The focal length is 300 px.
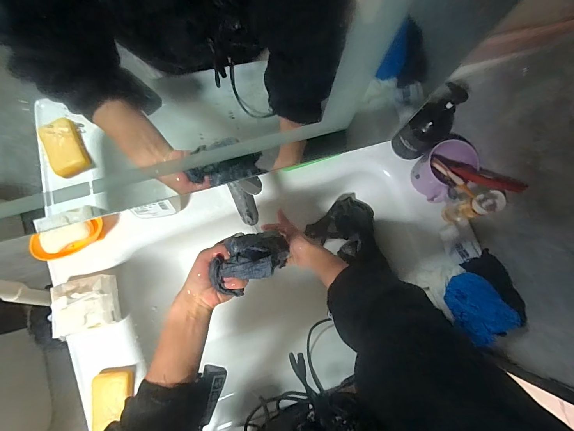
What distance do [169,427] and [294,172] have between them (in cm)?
45.3

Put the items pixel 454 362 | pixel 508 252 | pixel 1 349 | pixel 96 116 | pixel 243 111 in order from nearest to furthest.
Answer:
1. pixel 454 362
2. pixel 96 116
3. pixel 508 252
4. pixel 243 111
5. pixel 1 349

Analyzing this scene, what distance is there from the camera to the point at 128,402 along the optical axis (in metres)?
0.369

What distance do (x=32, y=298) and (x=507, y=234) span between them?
34.32 inches

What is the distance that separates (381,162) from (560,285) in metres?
0.348

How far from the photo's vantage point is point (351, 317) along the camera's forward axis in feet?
1.416

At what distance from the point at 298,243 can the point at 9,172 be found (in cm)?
163.7

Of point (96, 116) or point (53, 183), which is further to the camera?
point (53, 183)

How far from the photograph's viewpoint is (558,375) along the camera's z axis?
1.689 feet

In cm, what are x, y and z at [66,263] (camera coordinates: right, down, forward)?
(-42.3, 9.2, 57.8)

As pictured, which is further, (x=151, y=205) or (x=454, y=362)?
(x=151, y=205)

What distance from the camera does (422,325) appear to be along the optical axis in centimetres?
38.5

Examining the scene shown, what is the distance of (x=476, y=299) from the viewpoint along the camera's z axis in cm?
51.4

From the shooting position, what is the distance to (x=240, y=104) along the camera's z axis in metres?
0.653

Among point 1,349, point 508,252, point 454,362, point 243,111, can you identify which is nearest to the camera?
point 454,362

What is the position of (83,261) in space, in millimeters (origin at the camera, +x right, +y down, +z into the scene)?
(-395, 89, 583)

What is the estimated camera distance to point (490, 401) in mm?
330

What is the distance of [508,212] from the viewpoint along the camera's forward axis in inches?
19.96

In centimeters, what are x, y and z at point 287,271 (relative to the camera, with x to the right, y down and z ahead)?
(0.1, 12.5, 67.5)

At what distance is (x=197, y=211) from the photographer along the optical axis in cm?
60.3

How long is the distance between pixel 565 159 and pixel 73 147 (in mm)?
816

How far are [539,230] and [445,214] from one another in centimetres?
15.4
